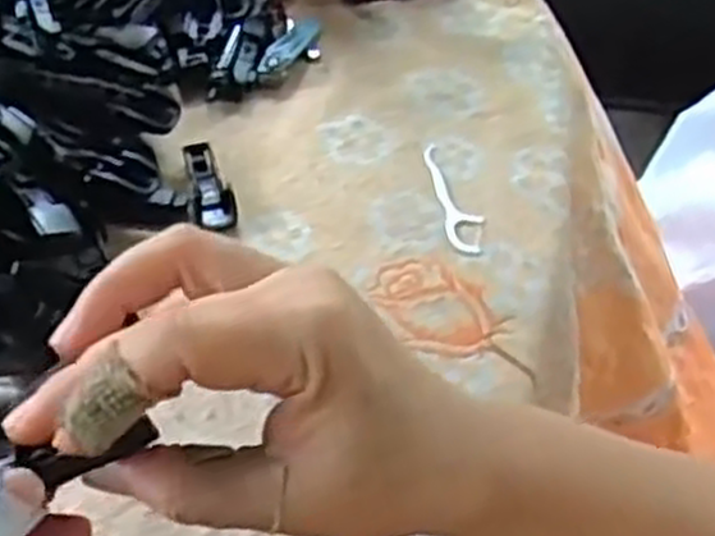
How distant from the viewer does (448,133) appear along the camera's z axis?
473 millimetres

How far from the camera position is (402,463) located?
25.6 centimetres

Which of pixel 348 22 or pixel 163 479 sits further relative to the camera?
pixel 348 22

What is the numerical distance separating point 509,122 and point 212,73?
0.145 meters

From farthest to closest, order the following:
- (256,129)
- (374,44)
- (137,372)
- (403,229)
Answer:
(374,44), (256,129), (403,229), (137,372)

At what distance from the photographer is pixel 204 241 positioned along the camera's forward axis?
275mm

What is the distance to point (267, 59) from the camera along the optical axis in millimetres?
490

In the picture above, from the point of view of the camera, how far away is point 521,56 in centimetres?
51.6

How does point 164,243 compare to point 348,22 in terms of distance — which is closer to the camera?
point 164,243

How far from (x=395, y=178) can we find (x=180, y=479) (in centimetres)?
22.2

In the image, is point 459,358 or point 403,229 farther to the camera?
point 403,229

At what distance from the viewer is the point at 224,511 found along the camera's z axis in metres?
0.257

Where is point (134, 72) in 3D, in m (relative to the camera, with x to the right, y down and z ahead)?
(-0.101, -0.089, 0.458)

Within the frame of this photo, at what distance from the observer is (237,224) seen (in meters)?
0.425

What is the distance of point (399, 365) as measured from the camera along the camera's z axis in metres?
0.259

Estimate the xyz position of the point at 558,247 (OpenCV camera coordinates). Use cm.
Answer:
(8.7, -0.9, 42.6)

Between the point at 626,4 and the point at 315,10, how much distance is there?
122.0 cm

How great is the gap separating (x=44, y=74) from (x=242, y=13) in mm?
112

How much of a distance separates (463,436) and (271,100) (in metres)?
0.266

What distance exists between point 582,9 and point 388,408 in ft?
4.901

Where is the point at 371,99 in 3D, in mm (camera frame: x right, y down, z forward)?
(7, -84, 494)

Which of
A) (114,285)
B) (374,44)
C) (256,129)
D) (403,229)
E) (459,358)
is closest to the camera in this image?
(114,285)

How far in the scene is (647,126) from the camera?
1670 mm
